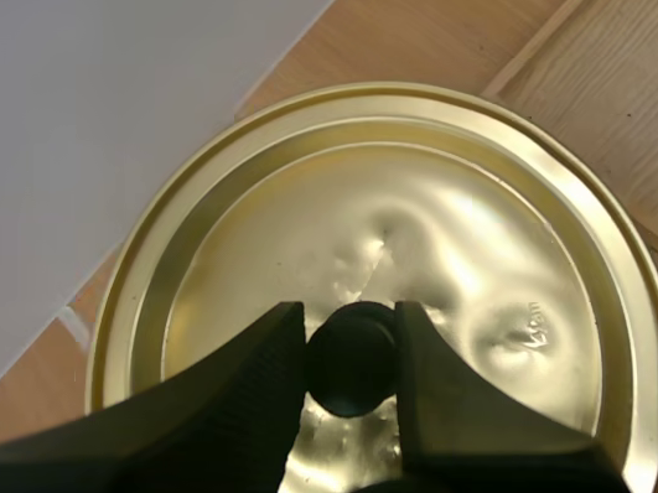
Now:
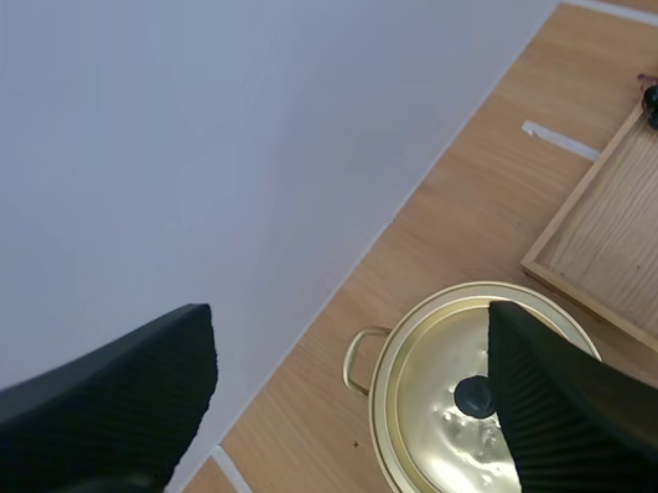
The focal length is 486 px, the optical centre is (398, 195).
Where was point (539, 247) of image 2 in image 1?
[505, 78]
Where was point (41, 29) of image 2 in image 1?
out of view
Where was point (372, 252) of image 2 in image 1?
[279, 71]
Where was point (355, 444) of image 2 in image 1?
hidden
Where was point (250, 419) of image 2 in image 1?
[109, 276]
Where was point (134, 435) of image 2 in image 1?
on the gripper
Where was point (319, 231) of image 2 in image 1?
[196, 23]
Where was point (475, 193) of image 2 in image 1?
[425, 2]
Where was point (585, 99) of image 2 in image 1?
out of view
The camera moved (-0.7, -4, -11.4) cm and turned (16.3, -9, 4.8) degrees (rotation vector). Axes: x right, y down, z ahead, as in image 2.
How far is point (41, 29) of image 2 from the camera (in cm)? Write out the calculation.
Match in image 1: out of view, so can't triangulate
Depth by eye ≈ 22.5 cm
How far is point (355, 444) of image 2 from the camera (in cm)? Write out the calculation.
Match in image 1: hidden, so can't triangulate
Depth by eye ≈ 42.5 cm
